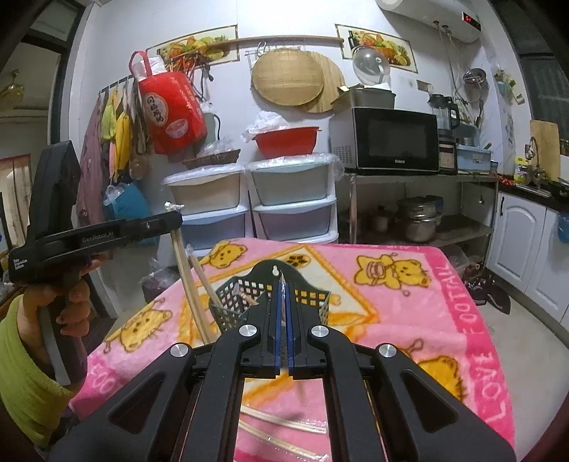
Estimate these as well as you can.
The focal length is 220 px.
[request] Give the pixel coordinates of the green utensil basket.
[reply] (303, 289)
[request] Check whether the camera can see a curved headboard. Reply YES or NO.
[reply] NO
[request] Find a pink bear blanket. Give the pixel, then the depth in centimeters.
[reply] (408, 301), 40.6 cm
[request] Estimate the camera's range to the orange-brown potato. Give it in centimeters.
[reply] not in view
[request] How far into the scene is the surface at (324, 140), counting from the camera? Give it in centimeters.
[reply] 109.3
